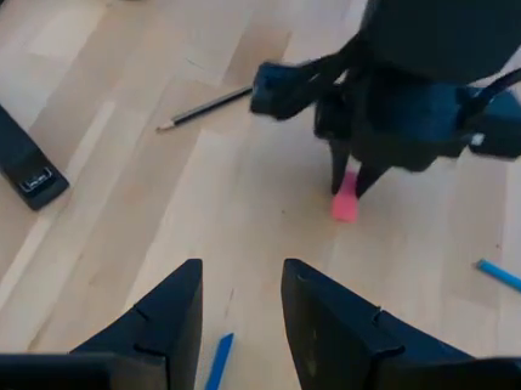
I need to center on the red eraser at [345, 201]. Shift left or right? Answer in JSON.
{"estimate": "right"}
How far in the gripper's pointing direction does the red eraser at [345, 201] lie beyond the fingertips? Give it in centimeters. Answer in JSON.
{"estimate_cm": 22.7}
